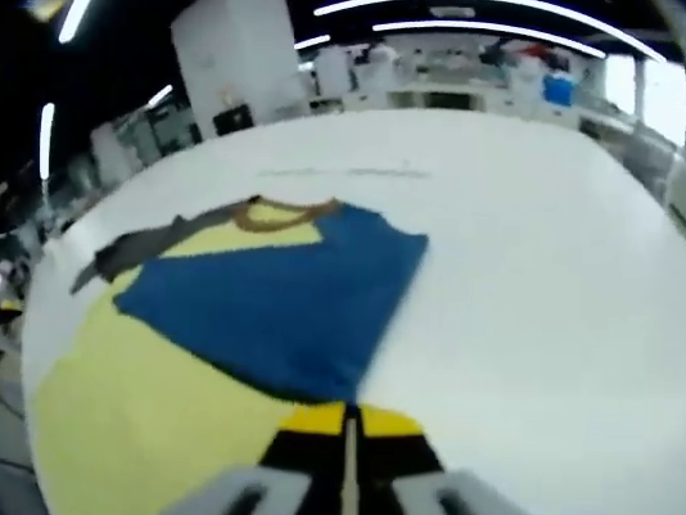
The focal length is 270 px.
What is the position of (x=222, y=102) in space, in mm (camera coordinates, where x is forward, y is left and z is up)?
(2261, 1228, 1627)

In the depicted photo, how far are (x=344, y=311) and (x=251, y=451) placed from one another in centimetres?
10.1

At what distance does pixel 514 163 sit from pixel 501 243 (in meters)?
0.225

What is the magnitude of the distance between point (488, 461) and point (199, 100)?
3.440 metres

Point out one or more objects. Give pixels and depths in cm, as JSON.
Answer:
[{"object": "folded blue sleeve", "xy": [276, 298], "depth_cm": 18.7}]

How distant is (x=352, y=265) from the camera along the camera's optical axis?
0.662 feet

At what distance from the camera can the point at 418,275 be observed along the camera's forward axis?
0.620 feet

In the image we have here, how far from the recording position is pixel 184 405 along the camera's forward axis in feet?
0.430

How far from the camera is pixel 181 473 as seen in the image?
0.094 meters

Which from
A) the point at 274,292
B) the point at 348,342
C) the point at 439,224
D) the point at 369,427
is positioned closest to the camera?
the point at 369,427

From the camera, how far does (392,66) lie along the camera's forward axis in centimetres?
199.6

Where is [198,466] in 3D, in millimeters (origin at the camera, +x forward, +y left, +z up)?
(98, 80, -112)

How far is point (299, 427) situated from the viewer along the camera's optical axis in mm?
77

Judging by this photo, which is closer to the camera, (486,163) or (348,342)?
(348,342)

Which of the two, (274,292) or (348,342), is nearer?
(348,342)

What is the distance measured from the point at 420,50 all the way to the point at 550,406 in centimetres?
622.8

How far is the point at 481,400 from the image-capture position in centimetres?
11.0

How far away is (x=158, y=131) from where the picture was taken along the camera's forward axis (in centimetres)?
431.6
